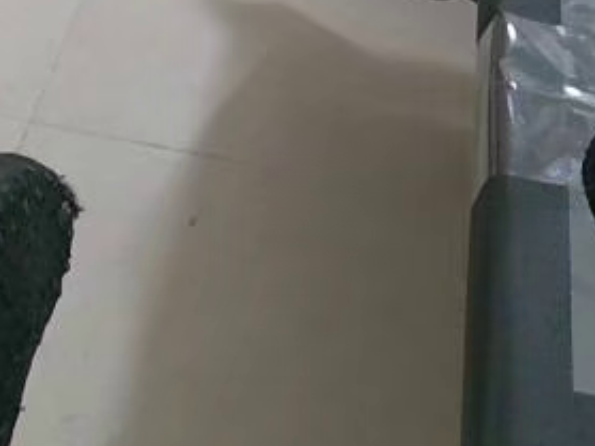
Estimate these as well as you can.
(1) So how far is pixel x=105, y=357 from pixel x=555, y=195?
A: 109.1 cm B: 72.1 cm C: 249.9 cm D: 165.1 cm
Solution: B
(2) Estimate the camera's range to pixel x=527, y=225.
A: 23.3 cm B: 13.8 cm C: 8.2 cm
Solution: A
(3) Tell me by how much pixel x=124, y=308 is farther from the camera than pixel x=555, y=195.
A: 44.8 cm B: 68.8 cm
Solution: B
